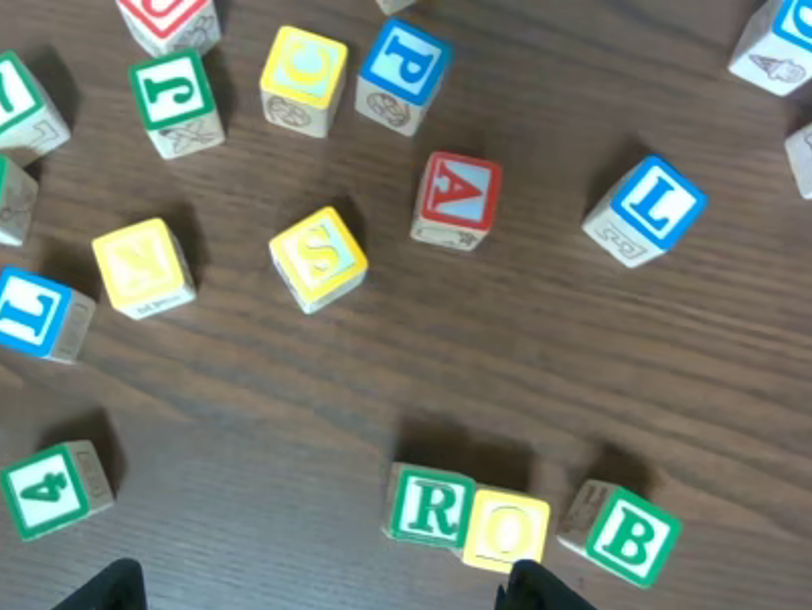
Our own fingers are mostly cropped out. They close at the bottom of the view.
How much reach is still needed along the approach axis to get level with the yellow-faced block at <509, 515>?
About 13.2 cm
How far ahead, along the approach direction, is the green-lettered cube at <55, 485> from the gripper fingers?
About 13.8 cm
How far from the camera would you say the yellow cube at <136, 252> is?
About 26.2 cm
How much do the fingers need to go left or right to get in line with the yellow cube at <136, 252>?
Left: 7.2 cm
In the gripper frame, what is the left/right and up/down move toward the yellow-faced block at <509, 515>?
Right: 7.4 cm, down: 9.2 cm
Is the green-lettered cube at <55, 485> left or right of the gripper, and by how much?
Left: 10.2 cm
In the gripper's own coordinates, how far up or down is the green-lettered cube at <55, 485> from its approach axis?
Down: 8.2 cm
